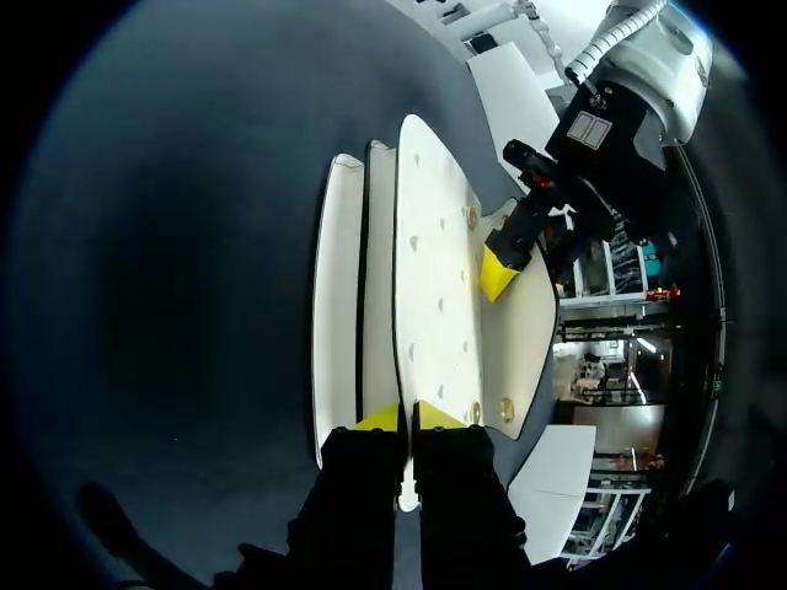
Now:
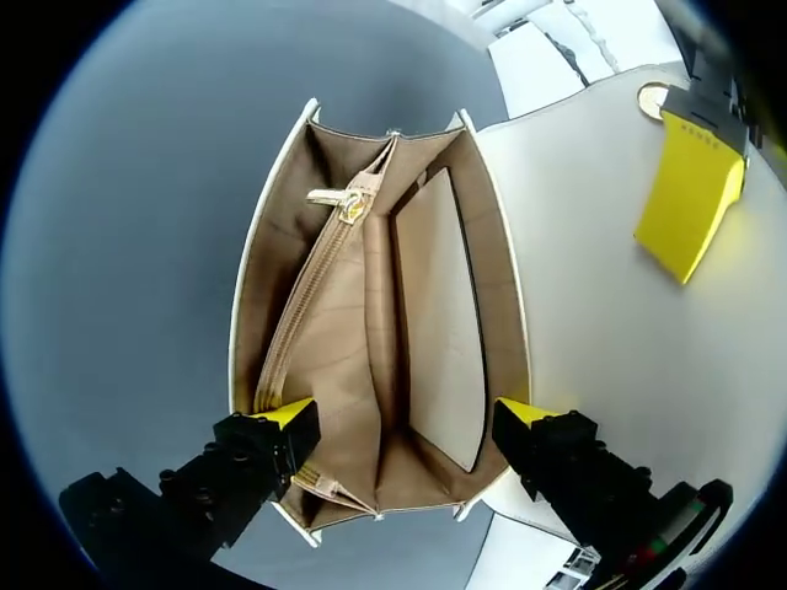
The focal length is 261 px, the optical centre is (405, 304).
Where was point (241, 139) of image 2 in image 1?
[301, 106]
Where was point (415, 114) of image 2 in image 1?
[432, 119]
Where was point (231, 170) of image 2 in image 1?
[294, 134]
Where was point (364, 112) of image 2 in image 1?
[399, 109]
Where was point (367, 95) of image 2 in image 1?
[398, 94]
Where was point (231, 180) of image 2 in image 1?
[295, 144]
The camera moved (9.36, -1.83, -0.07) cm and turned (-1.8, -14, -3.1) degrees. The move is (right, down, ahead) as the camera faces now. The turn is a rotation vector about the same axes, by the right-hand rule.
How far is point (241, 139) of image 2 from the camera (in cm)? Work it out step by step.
In image 1: (301, 106)
Lens distortion: too large to triangulate
Depth ≈ 13.9 cm
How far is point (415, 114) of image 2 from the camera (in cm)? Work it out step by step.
In image 1: (432, 119)
Lens distortion: too large to triangulate
Depth ≈ 22.9 cm
